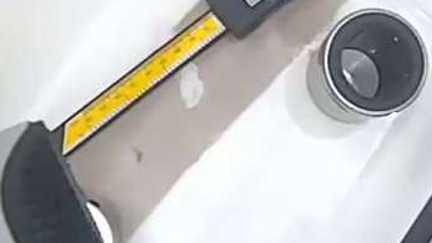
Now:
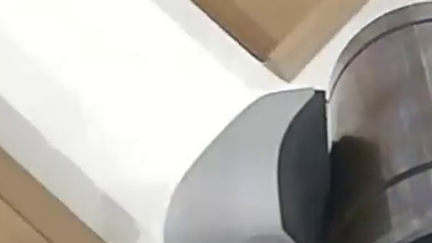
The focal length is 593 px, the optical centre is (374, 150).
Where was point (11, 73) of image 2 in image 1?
out of view
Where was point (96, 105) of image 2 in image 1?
out of view
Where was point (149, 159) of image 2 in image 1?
out of view
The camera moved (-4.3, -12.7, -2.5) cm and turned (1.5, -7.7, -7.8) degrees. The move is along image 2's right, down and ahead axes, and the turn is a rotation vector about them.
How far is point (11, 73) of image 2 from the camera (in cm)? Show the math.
Match in image 1: out of view, so can't triangulate
Estimated depth ≈ 36.2 cm
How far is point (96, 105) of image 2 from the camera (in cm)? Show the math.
Match in image 1: out of view, so can't triangulate
Estimated depth ≈ 36.4 cm
